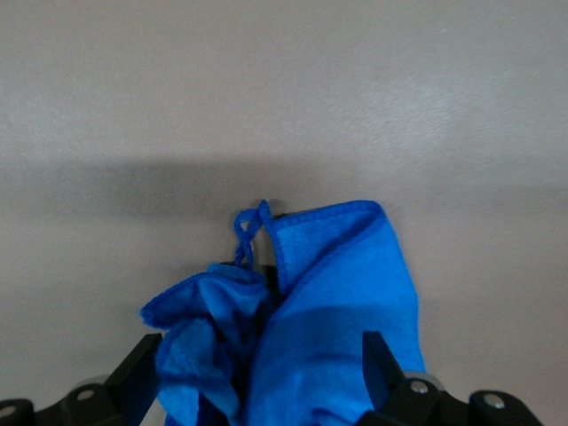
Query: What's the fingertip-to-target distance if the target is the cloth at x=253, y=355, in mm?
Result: 9 mm in a straight line.
